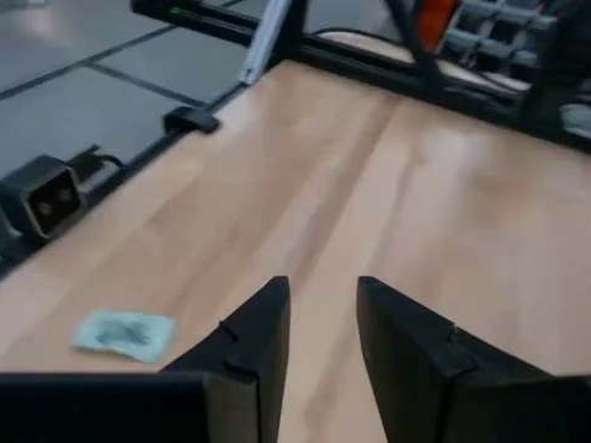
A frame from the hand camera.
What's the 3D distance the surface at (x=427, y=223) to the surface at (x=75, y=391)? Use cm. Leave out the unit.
36.5

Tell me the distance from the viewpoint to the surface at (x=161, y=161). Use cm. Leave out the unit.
37.9

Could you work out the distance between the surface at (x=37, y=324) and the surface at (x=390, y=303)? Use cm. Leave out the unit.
24.5

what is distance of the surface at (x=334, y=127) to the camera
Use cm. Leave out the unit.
47.4

